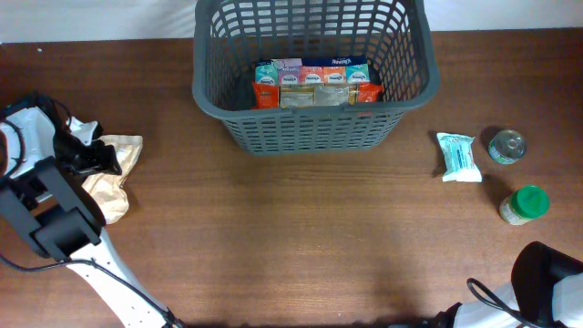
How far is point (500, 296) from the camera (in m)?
0.579
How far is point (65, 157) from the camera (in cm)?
81.3
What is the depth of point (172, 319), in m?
0.697
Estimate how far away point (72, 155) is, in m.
0.812
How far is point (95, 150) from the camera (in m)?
0.864
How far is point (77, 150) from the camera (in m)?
0.820
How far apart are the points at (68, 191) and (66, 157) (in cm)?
27.8
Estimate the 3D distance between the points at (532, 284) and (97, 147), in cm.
80.5
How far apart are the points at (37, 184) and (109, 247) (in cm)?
13.6
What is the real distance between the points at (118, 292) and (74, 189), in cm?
17.6
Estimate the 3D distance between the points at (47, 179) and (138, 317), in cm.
25.4
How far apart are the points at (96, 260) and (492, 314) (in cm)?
57.2
